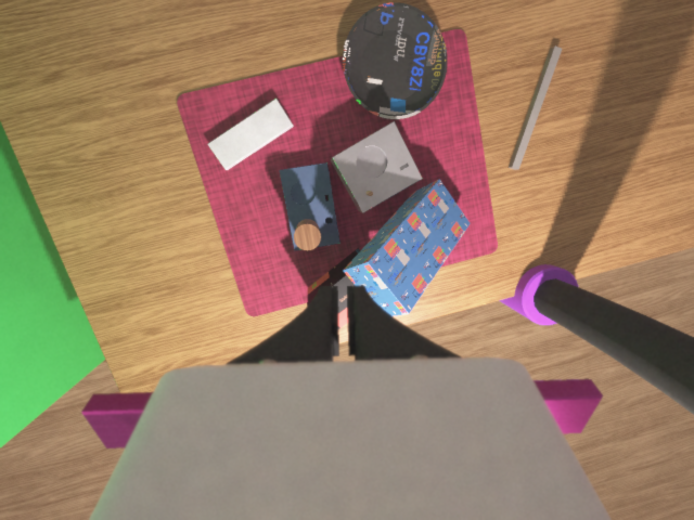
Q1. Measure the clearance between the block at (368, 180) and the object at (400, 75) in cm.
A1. Roughly 0.8 centimeters.

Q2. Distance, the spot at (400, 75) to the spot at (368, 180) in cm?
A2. Roughly 14.8 centimeters.

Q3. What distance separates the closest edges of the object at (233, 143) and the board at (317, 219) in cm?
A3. Roughly 3.7 centimeters.

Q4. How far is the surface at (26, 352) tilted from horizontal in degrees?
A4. Roughly 90 deg.

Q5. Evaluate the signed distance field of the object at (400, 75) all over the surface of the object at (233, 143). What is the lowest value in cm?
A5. Roughly 8.3 centimeters.

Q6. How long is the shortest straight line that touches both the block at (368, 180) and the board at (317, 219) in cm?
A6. Roughly 0.6 centimeters.

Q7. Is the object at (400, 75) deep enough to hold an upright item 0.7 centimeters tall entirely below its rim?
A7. Yes.

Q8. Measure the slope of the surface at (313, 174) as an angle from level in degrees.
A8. Roughly 0 deg.

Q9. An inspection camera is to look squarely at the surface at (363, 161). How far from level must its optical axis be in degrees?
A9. Roughly 88 deg.

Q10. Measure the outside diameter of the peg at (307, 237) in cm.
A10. Roughly 3.1 centimeters.

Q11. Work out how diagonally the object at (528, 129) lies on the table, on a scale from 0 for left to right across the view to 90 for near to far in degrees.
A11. Roughly 74 deg.

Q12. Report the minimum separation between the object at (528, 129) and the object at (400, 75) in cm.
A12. Roughly 13.2 centimeters.

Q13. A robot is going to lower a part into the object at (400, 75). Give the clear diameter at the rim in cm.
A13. Roughly 12.6 centimeters.

